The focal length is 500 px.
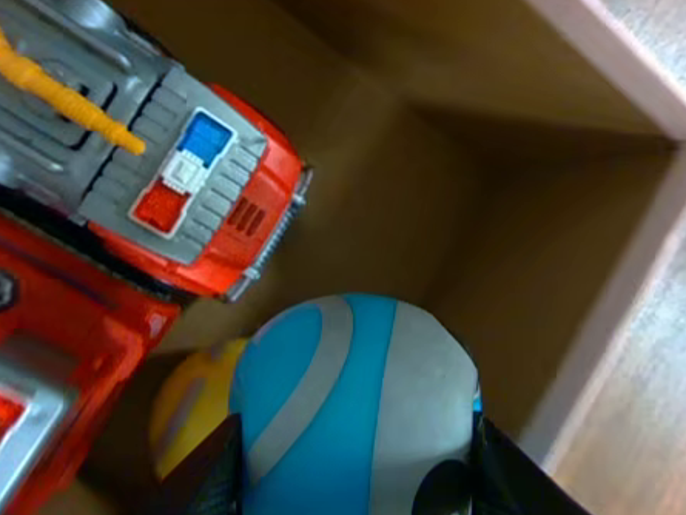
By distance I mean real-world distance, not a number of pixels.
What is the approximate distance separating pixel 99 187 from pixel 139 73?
2.7 cm

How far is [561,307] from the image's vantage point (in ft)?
0.450

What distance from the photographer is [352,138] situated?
20.0 centimetres

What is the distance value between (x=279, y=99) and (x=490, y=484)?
0.158 m

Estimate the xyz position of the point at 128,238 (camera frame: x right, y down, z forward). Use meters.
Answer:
(-0.050, -0.004, 0.118)

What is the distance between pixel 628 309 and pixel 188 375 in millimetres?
124

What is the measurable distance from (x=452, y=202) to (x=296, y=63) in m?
0.084

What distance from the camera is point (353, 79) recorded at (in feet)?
0.652

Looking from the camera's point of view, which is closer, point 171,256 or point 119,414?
point 171,256

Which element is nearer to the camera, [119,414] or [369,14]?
[369,14]

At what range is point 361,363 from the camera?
0.266 ft

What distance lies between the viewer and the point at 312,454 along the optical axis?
7.6 cm

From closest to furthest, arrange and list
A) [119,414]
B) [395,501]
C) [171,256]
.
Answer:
1. [395,501]
2. [171,256]
3. [119,414]

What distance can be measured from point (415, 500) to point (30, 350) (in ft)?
0.296

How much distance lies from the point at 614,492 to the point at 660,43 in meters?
0.224

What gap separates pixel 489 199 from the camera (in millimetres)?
212

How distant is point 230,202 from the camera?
124mm

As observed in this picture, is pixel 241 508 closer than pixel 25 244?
Yes

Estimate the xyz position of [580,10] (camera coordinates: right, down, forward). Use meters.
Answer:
(0.053, -0.055, 0.109)

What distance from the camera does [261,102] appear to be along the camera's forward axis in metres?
0.191

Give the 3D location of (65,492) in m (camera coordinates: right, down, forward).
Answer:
(-0.100, 0.085, 0.182)

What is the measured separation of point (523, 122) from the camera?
0.163 meters

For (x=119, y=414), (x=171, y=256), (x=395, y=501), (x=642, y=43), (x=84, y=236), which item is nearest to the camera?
(x=395, y=501)
